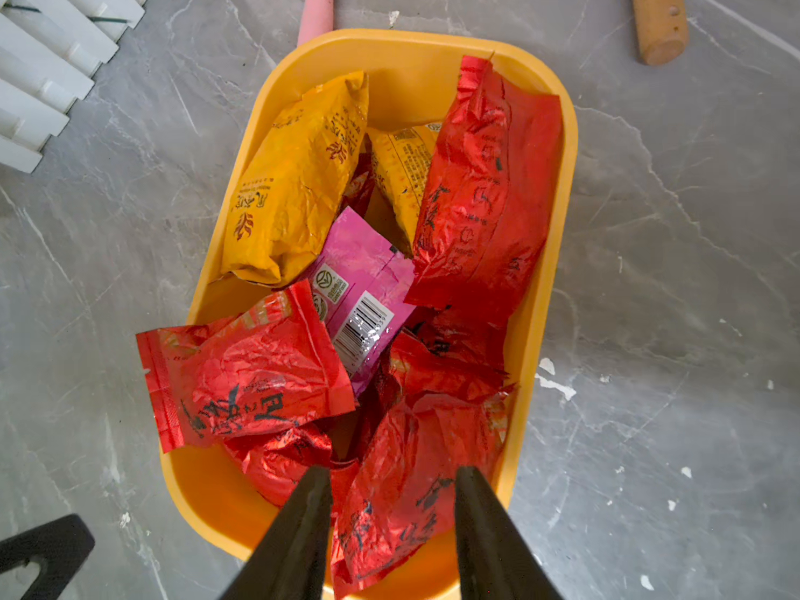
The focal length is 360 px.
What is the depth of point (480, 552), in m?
0.070
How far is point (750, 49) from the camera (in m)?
0.215
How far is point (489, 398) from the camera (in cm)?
14.8
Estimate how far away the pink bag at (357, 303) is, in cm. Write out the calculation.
Actual size ≈ 4.9 cm
Edge pixels: (307, 272), (399, 329)
Apparent size = √((399 - 307)² + (329 - 272)²) = 108 px
Depth = focal length · actual size / apparent size = 360 · 4.9 / 108 = 16.3 cm
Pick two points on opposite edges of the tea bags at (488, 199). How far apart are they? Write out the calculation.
Actual size ≈ 5.4 cm
Edge pixels: (426, 185), (550, 214)
Apparent size = √((550 - 426)² + (214 - 185)²) = 127 px
